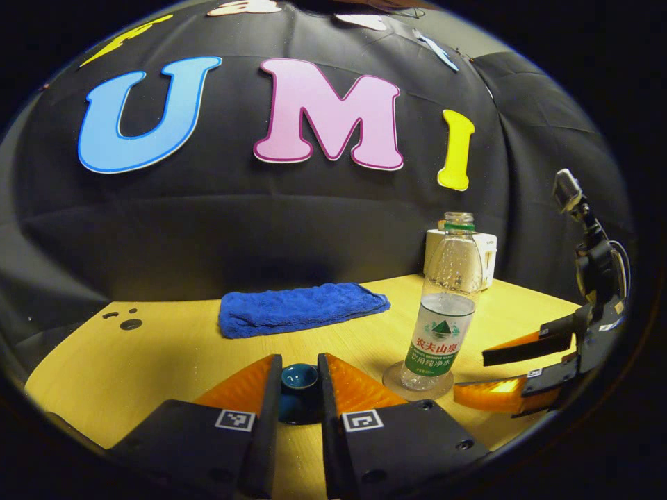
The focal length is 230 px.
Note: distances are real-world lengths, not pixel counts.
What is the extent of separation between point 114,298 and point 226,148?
1.593ft

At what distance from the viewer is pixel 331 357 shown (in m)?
0.135

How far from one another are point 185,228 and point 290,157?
0.251m

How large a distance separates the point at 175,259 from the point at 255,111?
0.370 metres

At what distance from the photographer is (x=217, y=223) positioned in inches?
14.75

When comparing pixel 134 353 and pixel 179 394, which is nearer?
pixel 179 394

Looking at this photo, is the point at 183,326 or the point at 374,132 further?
the point at 374,132

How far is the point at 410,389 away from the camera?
203 mm

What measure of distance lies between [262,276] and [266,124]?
0.354 m

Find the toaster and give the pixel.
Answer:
[486, 251]

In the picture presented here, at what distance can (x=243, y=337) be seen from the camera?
32.3 cm

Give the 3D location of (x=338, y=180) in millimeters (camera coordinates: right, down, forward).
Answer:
(13, -162, 437)

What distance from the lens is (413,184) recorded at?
0.515 metres

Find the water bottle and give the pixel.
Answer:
(446,306)

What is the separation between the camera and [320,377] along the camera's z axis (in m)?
0.109

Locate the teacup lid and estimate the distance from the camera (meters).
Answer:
(299,378), 0.114 meters

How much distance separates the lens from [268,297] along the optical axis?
17.26 inches

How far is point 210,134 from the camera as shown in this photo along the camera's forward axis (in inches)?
11.94

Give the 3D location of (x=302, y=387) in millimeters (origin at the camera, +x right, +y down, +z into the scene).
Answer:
(-14, 90, 104)

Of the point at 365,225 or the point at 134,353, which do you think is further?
the point at 365,225
